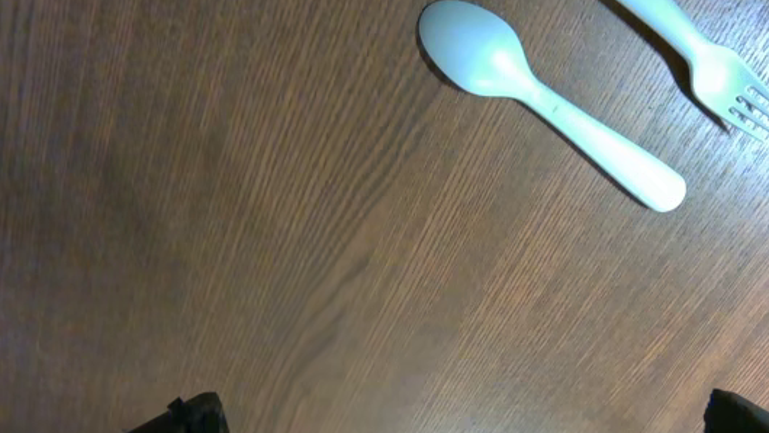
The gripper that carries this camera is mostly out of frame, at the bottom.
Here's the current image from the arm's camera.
With the gripper as reference, the fork sits to the right.
Counting only the direction the gripper points, the fork is ahead of the jaw tips by 7 in.
On the wrist cam picture, the fork is away from where the fingers aim, vertically, by 2 in up.
Only counting the approach direction, the white spoon is forward of the fingertip plane by 6 in.
